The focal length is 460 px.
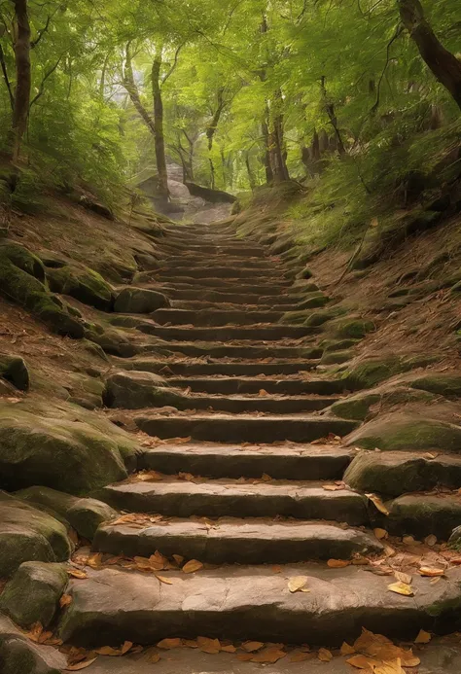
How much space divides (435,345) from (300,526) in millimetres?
2804

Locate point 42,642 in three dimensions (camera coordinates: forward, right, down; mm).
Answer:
(2254, -917, 1489)

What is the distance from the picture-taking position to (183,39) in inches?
457

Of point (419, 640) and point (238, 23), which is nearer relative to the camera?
point (419, 640)

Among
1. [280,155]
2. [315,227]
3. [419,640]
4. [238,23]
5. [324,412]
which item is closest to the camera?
[419,640]

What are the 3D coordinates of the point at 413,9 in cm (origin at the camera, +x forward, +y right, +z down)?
(483, 191, -342)

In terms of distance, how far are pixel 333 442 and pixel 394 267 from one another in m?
3.91

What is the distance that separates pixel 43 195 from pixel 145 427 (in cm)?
601

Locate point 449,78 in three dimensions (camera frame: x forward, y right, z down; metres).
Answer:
(4.97, 2.36, -2.78)

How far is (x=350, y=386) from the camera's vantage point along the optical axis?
5.33 m

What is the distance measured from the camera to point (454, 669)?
2115mm

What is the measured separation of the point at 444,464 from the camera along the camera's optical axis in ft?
10.8

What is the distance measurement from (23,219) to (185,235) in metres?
6.82

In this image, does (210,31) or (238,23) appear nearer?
(210,31)

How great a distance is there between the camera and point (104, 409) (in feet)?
15.8

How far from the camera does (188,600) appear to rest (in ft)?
8.16

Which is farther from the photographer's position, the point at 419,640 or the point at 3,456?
the point at 3,456

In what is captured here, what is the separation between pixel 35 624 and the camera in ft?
7.50

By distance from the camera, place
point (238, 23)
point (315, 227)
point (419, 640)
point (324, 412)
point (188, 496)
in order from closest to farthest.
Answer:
point (419, 640)
point (188, 496)
point (324, 412)
point (315, 227)
point (238, 23)

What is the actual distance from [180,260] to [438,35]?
21.4 ft

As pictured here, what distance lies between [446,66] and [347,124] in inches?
241

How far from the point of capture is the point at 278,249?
11688 millimetres

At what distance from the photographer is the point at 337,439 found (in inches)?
175
